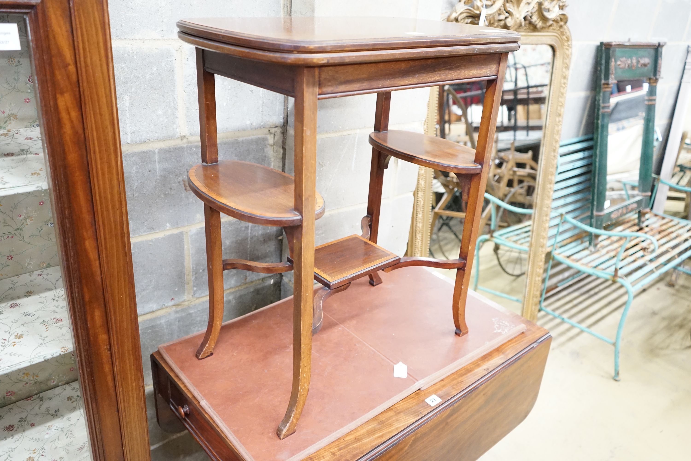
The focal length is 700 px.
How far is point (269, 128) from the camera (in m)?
1.733
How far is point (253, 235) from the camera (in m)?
1.802
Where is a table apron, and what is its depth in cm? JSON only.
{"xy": [357, 72], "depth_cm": 116.7}
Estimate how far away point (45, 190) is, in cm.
111.7
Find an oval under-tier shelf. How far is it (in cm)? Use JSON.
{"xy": [249, 192], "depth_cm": 132.1}
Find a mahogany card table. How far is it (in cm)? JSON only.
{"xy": [296, 197], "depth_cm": 119.9}
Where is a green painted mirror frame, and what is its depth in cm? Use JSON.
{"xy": [607, 77], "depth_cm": 282.8}
